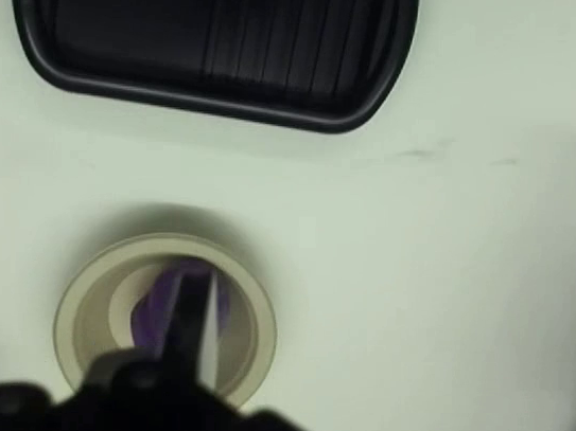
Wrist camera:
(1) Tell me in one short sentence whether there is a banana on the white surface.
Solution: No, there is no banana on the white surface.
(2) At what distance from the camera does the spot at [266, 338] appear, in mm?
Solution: 559
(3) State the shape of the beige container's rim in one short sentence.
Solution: The beige container's rim is round.
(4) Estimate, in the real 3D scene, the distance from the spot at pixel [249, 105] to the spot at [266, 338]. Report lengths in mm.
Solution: 168
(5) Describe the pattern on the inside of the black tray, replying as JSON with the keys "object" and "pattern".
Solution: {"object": "black tray", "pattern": "parallel straight ridges"}
